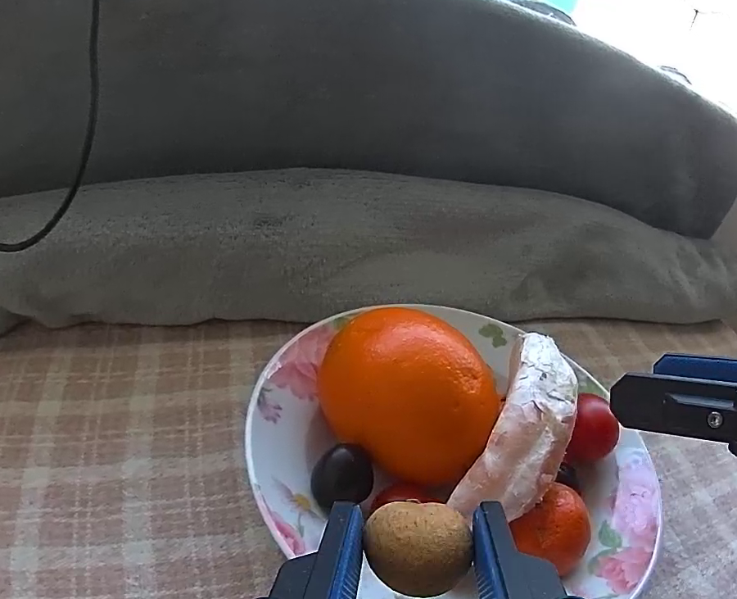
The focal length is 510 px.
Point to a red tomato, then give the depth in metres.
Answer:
[594, 428], 0.198 metres

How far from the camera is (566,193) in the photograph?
352mm

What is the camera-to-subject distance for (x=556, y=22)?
0.278 metres

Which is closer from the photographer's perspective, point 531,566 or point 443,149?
point 531,566

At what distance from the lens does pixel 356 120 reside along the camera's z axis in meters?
0.282

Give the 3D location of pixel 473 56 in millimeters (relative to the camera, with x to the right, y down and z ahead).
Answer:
(59, -149, 275)

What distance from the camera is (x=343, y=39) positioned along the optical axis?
0.251 metres

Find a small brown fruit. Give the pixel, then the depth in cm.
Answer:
(418,551), 10.1 cm

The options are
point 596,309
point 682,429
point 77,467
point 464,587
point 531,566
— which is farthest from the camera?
point 596,309

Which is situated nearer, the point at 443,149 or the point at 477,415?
the point at 477,415

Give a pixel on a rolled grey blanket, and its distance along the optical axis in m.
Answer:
(264, 236), 0.254 m

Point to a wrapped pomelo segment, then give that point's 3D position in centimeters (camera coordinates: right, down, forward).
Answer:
[531,424], at (5.5, 4.2, 16.2)

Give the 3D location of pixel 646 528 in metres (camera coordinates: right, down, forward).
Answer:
(0.116, 0.092, 0.170)

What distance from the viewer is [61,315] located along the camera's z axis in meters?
0.236

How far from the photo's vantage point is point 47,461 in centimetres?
17.9

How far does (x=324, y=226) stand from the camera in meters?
0.271

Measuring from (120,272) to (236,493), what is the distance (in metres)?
0.123

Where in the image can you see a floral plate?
[633, 498]

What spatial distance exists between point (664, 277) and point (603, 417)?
0.222m

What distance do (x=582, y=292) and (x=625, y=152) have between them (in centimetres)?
11.7

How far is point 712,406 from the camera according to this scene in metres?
0.124

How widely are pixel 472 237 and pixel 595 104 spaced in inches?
5.41
